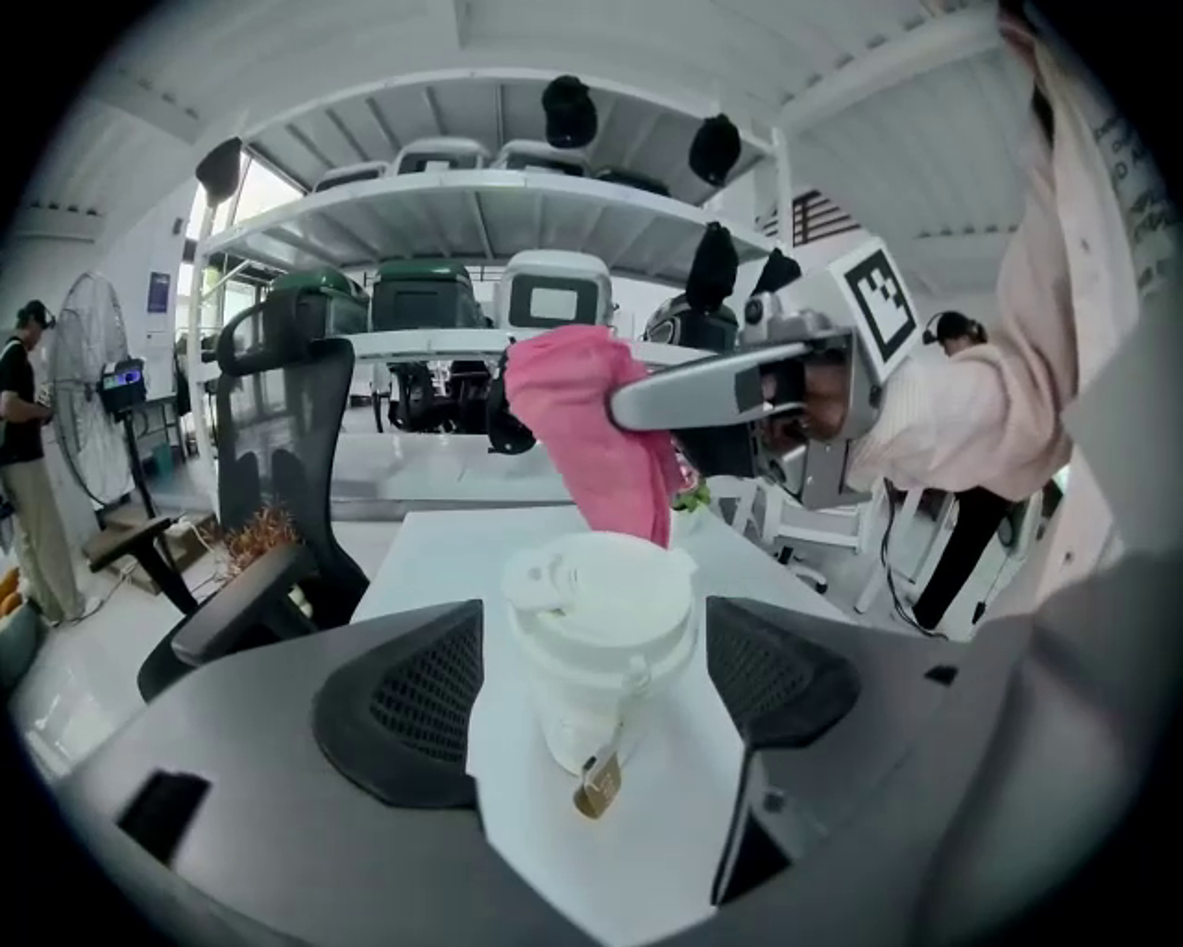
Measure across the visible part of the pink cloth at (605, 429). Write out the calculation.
Real span ≈ 12.7 cm
Edge pixels: (541, 335), (670, 525)
Span in the image = √((670 − 541)² + (525 − 335)²) = 230 px
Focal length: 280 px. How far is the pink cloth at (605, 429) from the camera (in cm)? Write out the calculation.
Depth = focal length × real span / span in the image = 280 × 12.7 / 230 = 15.5 cm
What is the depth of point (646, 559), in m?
0.125
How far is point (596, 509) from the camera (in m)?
0.168
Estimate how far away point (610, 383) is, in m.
0.139
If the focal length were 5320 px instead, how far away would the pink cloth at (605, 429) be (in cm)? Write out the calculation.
Depth = focal length × real span / span in the image = 5320 × 12.7 / 230 = 293.8 cm
